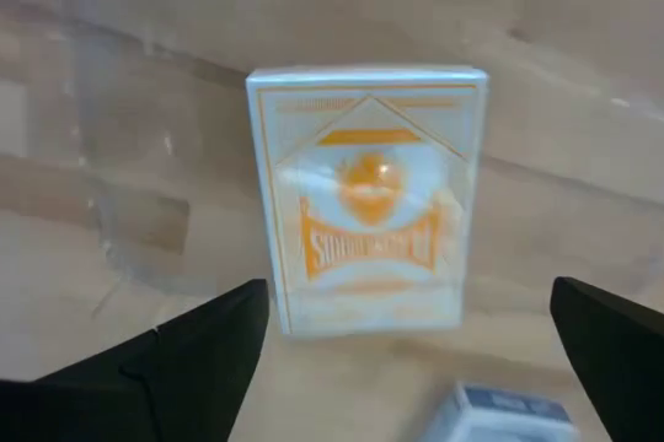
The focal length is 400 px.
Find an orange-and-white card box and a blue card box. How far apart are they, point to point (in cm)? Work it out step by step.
Orange-and-white card box: pixel (367, 216), depth ≈ 12.7 cm
Blue card box: pixel (503, 415), depth ≈ 19.2 cm
Offset in the image plane ≈ 11.5 cm
Depth offset = 19.2 − 12.7 = 6.5 cm
Total distance = √(offset in the image plane² + depth offset²) = √(11.5² + 6.5²) = 13.2 cm
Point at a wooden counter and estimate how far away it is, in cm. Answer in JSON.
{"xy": [30, 319], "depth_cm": 16.1}
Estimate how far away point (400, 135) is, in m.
0.12
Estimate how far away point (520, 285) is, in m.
0.18
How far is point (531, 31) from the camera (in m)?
0.13
